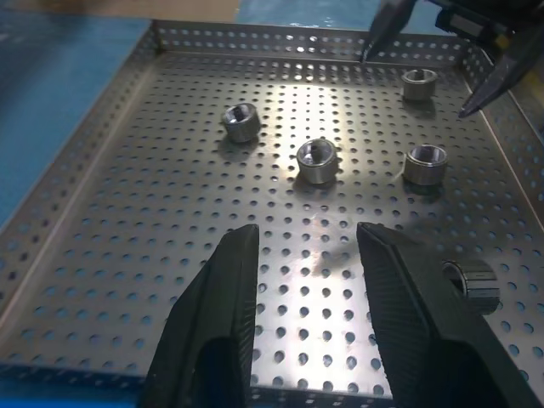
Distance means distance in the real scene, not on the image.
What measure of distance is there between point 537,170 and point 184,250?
0.292m

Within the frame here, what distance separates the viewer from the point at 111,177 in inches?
11.35

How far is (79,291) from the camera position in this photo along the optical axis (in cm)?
22.6

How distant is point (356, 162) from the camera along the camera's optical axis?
30.6 cm

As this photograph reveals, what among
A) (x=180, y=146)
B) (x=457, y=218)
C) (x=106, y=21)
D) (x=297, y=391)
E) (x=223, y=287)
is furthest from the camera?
(x=106, y=21)

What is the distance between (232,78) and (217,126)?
0.084 meters

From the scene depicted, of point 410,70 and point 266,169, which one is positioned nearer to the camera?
point 266,169

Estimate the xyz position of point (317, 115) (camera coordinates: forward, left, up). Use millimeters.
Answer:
(347, -46, 96)

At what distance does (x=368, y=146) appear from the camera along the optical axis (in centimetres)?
31.5

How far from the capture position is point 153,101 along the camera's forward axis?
1.155ft

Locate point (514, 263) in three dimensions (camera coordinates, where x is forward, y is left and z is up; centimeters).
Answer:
(23.7, -17.4, -4.1)

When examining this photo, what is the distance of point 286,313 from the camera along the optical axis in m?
0.219

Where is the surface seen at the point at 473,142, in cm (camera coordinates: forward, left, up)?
(31.9, -19.3, 6.3)

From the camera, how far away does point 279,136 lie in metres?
0.331

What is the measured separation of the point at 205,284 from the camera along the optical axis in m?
0.073

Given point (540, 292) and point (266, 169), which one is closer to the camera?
point (540, 292)

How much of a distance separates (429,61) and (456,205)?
223mm

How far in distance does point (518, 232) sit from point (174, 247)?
26.2cm

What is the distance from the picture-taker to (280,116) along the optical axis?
0.346 meters

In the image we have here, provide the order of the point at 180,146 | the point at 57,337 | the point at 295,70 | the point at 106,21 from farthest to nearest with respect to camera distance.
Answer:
1. the point at 106,21
2. the point at 295,70
3. the point at 180,146
4. the point at 57,337

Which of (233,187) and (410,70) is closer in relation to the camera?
(233,187)

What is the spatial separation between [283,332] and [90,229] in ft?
0.549

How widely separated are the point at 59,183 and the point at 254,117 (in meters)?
0.173
